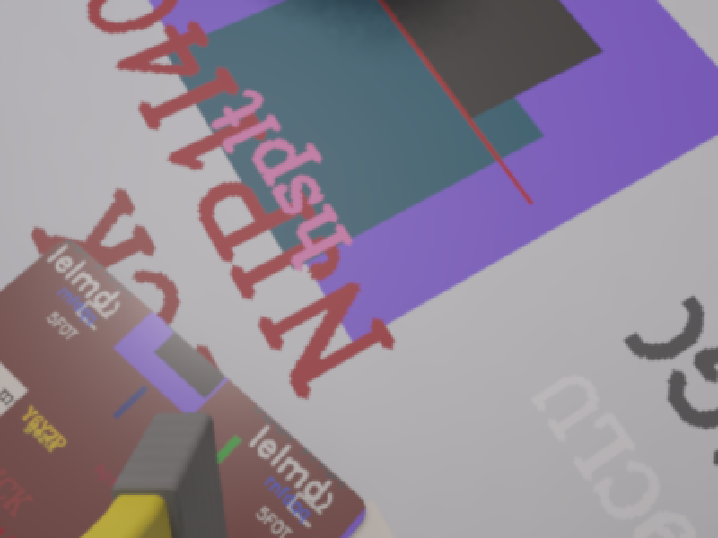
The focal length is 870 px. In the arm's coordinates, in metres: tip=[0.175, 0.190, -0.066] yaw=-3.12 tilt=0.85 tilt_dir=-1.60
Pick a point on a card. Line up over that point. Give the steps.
Card: at (70, 424)
Where the gripper would land if lowered straight down: (469, 506)
Gap right in the picture ≈ -0.076 m
Gap up in the picture ≈ 0.015 m
Picture right, in the arm's axes = (cos(yaw), sin(yaw)) = (cos(-3.12), sin(-3.12)) = (-1.000, -0.022)
Picture up, in the arm's axes = (-sin(yaw), cos(yaw)) = (0.022, -1.000)
Move = gap right · picture right + gap up · picture up = -0.076 · (-1.000, -0.022) + 0.015 · (0.022, -1.000) = (0.076, -0.013) m
New position = tip + move = (0.175, 0.190) + (0.076, -0.013) = (0.251, 0.177) m
Length of the move = √(0.076² + (-0.013)²) = 0.077 m
Lined up already (within 0.02 m)? 0.077 ≥ 0.02, so no
